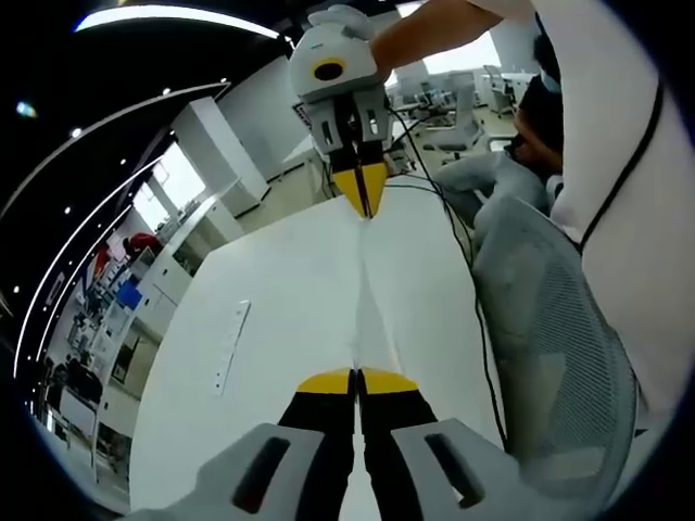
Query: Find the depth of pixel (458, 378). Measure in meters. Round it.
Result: 0.28m.
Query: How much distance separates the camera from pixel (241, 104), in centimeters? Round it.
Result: 359cm.
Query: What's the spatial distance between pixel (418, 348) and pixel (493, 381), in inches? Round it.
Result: 5in.
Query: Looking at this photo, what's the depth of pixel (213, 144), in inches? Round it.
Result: 125in.
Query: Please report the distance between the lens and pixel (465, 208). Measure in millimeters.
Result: 1040mm.
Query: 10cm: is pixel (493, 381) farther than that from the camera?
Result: Yes.
